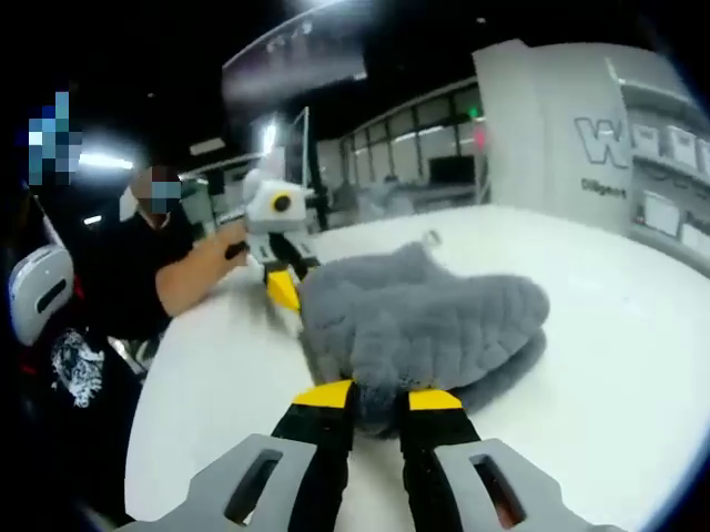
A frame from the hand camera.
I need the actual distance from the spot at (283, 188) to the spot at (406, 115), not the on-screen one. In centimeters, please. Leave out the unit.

457.7

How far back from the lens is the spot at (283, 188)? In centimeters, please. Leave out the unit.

25.5

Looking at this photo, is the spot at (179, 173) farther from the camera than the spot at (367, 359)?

yes

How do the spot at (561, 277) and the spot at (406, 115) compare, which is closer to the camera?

spot at (561, 277)

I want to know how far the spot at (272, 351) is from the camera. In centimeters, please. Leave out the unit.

21.5

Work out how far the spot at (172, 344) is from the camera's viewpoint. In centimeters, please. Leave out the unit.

22.5

